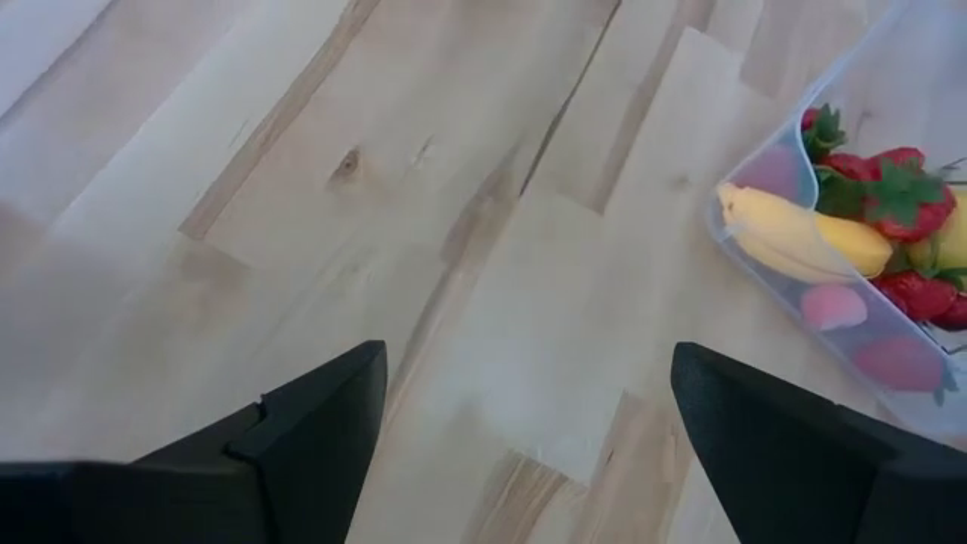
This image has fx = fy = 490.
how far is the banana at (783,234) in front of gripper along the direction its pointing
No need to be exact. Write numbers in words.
fourteen centimetres
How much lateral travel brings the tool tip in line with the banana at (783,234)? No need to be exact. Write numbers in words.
fourteen centimetres to the right
